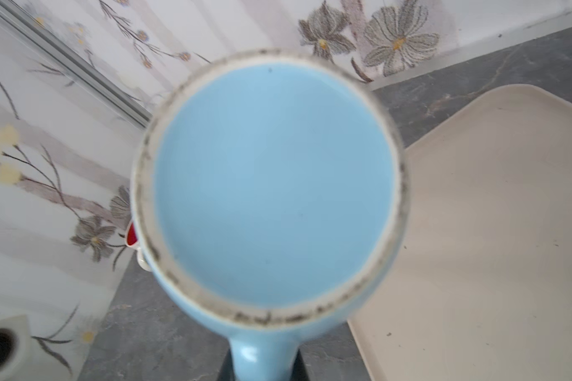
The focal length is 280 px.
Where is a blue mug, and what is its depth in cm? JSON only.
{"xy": [269, 192], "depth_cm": 5.8}
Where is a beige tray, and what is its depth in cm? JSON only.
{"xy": [504, 329], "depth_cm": 22.1}
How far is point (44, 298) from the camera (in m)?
0.587
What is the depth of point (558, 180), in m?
0.242
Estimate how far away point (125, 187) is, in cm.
72.0
